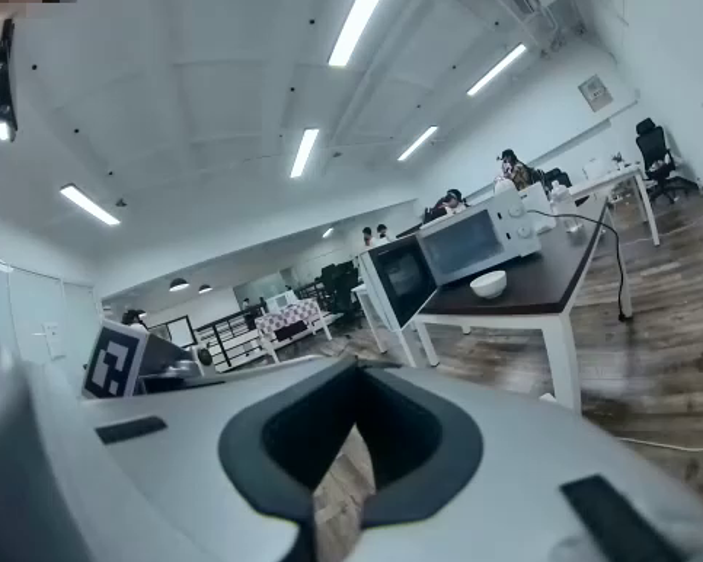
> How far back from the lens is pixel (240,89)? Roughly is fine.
2.1 m
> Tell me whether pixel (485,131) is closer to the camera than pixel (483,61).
No
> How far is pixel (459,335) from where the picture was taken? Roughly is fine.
1.9 m
